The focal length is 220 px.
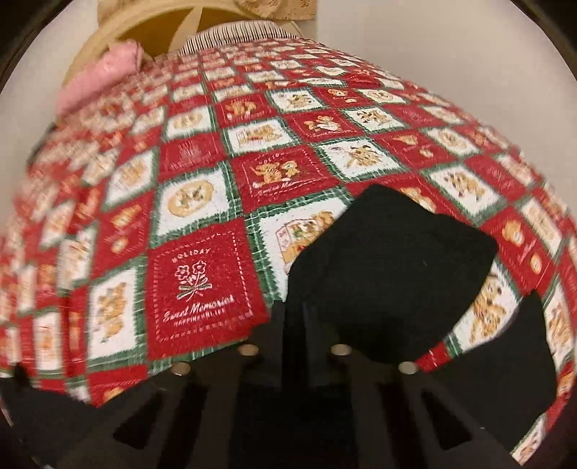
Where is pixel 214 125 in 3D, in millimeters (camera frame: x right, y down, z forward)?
(-117, -188, 290)

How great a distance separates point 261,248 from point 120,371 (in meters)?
0.16

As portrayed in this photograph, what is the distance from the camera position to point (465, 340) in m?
0.10

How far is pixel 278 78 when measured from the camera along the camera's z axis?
0.41 meters

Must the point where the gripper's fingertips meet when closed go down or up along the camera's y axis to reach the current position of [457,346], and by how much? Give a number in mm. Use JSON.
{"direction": "down", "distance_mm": 27}

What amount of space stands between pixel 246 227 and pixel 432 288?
0.482 feet

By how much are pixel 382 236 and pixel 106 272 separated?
0.26 metres

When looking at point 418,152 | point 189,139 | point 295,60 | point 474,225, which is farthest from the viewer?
point 295,60

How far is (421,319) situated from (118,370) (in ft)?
0.75

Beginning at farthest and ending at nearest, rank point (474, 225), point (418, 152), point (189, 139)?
1. point (189, 139)
2. point (418, 152)
3. point (474, 225)

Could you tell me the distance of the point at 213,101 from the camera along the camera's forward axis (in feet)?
1.12

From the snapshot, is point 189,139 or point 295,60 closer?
point 189,139

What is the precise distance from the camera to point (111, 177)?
9.94 inches

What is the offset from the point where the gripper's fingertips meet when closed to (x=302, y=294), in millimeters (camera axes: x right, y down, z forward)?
(6, -7, 8)

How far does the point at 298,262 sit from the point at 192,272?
81 mm

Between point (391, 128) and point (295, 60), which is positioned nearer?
point (391, 128)

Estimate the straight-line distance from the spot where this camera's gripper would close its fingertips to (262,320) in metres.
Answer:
0.02

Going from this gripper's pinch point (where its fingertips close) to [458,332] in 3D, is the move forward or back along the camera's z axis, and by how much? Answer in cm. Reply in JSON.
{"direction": "back", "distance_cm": 2.3}

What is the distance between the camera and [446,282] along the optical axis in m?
0.13

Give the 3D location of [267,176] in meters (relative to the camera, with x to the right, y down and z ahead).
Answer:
(-0.024, -0.071, 0.215)

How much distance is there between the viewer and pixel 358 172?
0.21 metres

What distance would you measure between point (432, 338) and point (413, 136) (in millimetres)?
298

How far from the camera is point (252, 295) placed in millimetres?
142

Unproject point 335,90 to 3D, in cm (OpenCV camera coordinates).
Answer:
(9.3, -32.6, 37.1)

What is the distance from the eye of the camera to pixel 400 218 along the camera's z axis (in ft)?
0.54

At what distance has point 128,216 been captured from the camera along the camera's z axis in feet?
0.68

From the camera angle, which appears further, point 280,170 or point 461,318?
point 280,170
